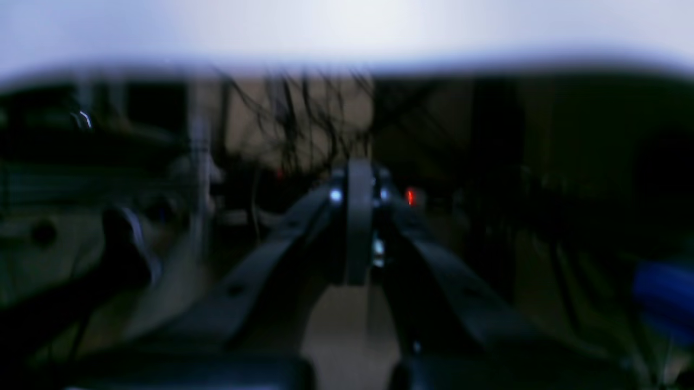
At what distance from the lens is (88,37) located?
158 mm

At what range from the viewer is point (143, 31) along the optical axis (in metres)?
0.154

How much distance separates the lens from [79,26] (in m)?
0.158

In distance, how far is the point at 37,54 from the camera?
0.162 m

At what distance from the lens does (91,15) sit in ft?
0.516

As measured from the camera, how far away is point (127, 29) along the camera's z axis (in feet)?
0.509

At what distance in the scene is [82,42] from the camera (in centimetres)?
15.9
